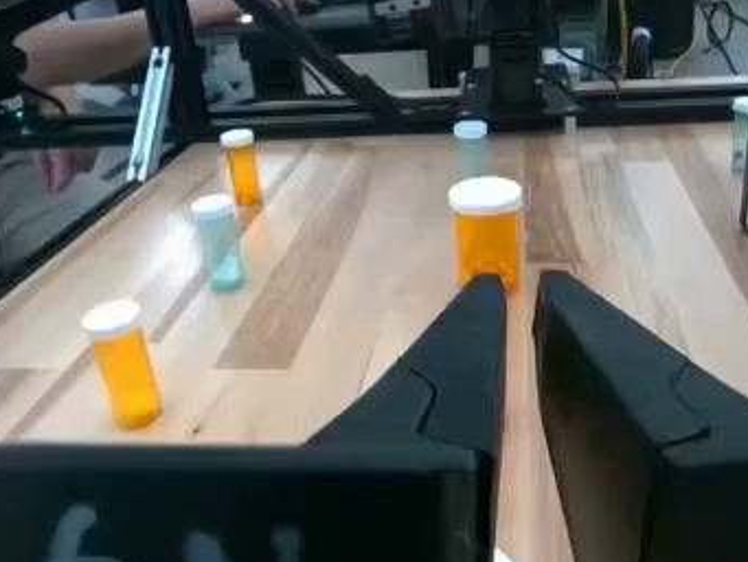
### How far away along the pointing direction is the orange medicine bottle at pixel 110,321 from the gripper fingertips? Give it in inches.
7.8 inches

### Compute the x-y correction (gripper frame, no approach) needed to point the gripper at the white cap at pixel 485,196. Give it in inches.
0.2 inches right / 4.1 inches down

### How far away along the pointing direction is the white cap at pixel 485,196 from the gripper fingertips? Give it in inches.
12.0 inches

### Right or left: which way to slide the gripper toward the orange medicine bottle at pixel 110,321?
left

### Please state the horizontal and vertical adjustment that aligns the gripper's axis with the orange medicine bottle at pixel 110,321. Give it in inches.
7.0 inches left / 5.0 inches down

